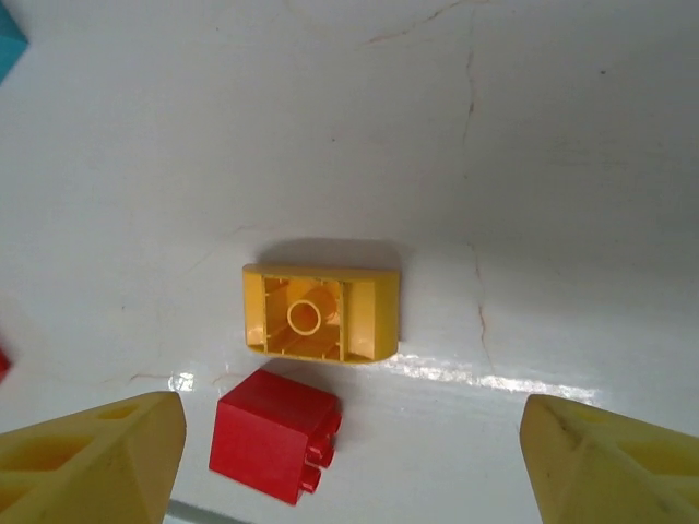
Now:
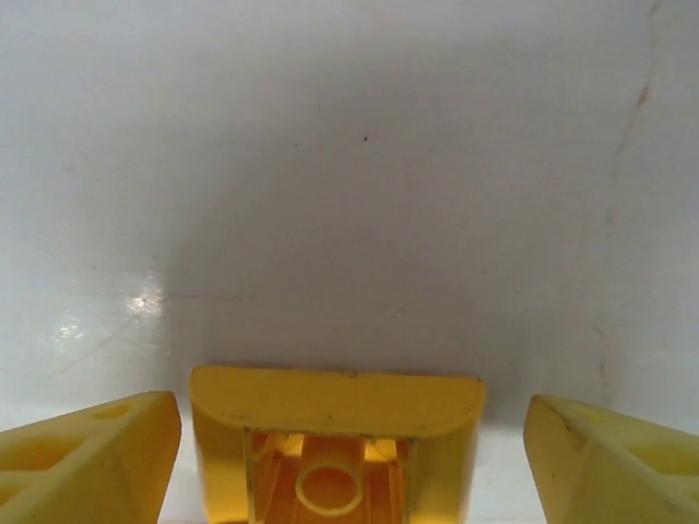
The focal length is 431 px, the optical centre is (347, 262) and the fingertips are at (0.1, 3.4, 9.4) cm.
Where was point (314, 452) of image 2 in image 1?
[298, 294]
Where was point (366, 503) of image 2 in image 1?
[322, 328]
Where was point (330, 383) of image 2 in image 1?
[313, 267]
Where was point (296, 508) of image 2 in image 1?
[287, 329]
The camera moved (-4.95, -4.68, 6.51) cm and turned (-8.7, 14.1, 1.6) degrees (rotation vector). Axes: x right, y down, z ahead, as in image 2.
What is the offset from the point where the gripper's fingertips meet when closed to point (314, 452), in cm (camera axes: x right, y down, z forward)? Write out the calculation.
In image 1: (298, 294)
Lens distortion: small
Corrected for the turn = (298, 294) rotated by (8.7, -14.1, -1.6) degrees = (185, 231)
Shift in y = 231 - 452 = -221 px
Pixels from centre = 231 - 262 = -31 px
Depth = (focal length * move down - pixels from centre * move ahead) / shift = (431 * (-4.68) - (-31) * 6.51) / (-221) = (-2017.08 - (-201.81)) / (-221) = -1815.27 / (-221) = 8.2 cm
Right of the camera = (x - centre x) * depth / focal length = (314 - 347) * 8.2 / 431 = -0.6 cm
Down from the camera = (y - centre y) * depth / focal length = (452 - 262) * 8.2 / 431 = 3.6 cm
Offset = (right, down, depth) - fingertips = (-0.6, 3.6, 8.2) - (0.1, 3.4, 9.4) = (-0.7, 0.2, -1.2) cm
Between the fingers? yes
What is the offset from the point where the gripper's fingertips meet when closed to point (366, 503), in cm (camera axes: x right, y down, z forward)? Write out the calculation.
In image 1: (322, 328)
Lens distortion: small
Corrected for the turn = (322, 328) rotated by (8.7, -14.1, -1.6) degrees = (214, 265)
Shift in y = 265 - 503 = -238 px
Pixels from centre = 265 - 262 = 3 px
Depth = (focal length * move down - pixels from centre * move ahead) / shift = (431 * (-4.68) - 3 * 6.51) / (-238) = (-2017.08 - 19.53) / (-238) = -2036.61 / (-238) = 8.6 cm
Right of the camera = (x - centre x) * depth / focal length = (366 - 347) * 8.6 / 431 = 0.4 cm
Down from the camera = (y - centre y) * depth / focal length = (503 - 262) * 8.6 / 431 = 4.8 cm
Offset = (right, down, depth) - fingertips = (0.4, 4.8, 8.6) - (0.1, 3.4, 9.4) = (0.3, 1.4, -0.8) cm
Between the fingers? yes
